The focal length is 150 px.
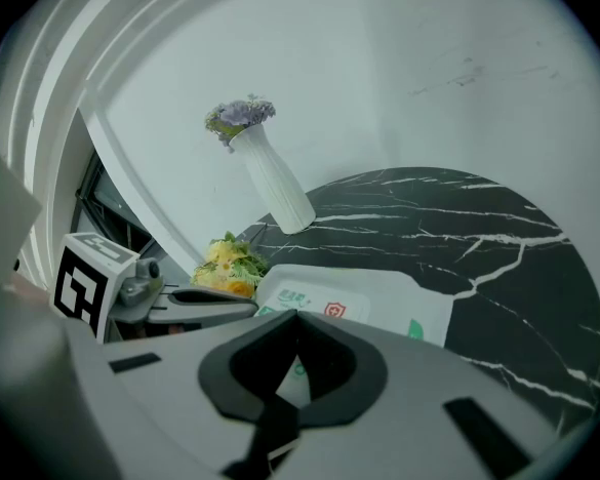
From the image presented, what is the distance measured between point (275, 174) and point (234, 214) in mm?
392

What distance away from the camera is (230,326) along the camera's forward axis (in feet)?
0.257

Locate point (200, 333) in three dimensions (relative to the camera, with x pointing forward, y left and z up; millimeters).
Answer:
(64, 51, -48)

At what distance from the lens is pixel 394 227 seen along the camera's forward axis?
0.214 m

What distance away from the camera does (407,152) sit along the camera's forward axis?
360mm

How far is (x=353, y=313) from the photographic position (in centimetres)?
10.2

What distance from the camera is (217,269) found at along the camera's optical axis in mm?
259

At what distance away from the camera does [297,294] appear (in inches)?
5.43

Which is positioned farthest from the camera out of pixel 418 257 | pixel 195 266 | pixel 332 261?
pixel 195 266

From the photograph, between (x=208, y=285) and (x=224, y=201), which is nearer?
(x=208, y=285)

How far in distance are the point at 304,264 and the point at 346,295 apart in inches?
5.63

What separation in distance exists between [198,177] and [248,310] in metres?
0.602

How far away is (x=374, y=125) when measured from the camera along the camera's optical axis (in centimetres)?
43.5

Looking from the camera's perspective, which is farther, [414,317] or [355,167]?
[355,167]

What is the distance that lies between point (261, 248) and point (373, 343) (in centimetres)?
35.1

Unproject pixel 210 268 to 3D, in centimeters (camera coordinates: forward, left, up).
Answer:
(27.3, 17.2, -5.4)

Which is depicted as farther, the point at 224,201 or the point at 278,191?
the point at 224,201

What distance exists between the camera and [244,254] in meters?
0.307

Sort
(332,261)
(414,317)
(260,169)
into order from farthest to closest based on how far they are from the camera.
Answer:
(260,169), (332,261), (414,317)

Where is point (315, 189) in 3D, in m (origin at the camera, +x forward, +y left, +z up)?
(0.562, -0.057, 0.191)

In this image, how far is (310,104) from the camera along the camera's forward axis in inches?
16.72

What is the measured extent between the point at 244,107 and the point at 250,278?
30.5 centimetres

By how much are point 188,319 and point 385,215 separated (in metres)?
0.298
